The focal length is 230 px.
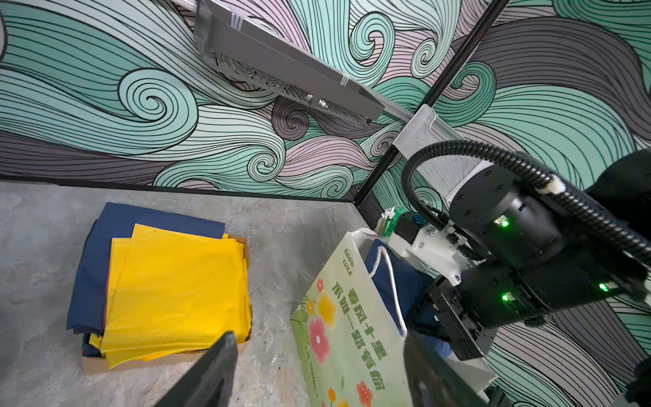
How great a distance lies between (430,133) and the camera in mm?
736

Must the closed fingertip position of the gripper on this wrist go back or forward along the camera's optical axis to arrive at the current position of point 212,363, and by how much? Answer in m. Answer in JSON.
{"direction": "back", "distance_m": 0.022}

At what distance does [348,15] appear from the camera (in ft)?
1.728

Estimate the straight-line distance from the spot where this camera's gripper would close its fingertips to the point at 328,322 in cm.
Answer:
30.3

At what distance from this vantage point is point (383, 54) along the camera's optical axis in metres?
0.633

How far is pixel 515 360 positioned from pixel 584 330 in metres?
0.177

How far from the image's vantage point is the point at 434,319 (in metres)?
0.280

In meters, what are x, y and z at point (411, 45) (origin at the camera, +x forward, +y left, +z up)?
(0.653, -0.261, 0.438)

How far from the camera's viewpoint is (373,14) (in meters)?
0.549

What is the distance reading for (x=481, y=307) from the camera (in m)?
0.214

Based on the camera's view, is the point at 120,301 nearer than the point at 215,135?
Yes

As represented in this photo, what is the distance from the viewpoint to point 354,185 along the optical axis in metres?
0.999

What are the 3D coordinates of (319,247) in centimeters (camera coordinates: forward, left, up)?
(69.5, 0.4, -11.0)

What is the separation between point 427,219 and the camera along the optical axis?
0.248 m

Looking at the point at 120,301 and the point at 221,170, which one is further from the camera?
the point at 221,170

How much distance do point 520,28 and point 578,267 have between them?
31.35 inches

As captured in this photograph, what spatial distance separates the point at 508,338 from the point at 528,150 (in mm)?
496

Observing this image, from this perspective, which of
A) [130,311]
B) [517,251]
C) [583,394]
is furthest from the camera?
[583,394]

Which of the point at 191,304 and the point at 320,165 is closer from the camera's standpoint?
the point at 191,304

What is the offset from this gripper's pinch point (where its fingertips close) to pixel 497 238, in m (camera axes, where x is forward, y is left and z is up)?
(0.076, -0.133, 0.030)

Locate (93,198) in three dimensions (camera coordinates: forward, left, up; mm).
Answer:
(467, 467, 21)

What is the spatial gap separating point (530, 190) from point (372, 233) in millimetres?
221

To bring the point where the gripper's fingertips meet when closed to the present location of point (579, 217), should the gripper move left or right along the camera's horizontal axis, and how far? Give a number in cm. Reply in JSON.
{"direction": "right", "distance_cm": 17.2}

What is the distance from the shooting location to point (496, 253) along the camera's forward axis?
0.178 metres

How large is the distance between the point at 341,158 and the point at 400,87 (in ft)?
0.942

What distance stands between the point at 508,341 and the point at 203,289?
2.653 ft

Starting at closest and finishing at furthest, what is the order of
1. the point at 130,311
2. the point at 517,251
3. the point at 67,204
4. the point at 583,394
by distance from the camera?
the point at 517,251, the point at 130,311, the point at 67,204, the point at 583,394
